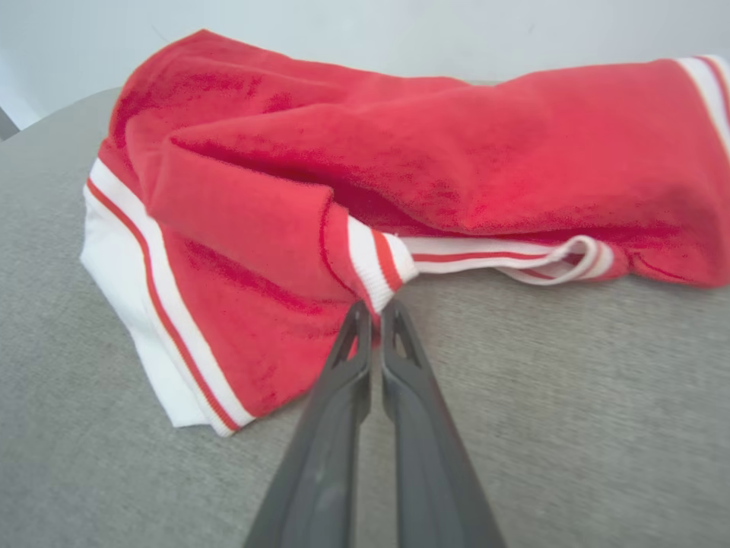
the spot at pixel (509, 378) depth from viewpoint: 11.1cm
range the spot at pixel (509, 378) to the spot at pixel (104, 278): 16.8cm
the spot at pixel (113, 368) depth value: 15.7cm
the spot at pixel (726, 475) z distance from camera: 8.2cm
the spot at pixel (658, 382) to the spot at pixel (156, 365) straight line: 17.1cm
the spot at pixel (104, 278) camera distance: 16.4cm
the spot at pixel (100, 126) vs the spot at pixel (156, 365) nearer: The spot at pixel (156, 365)
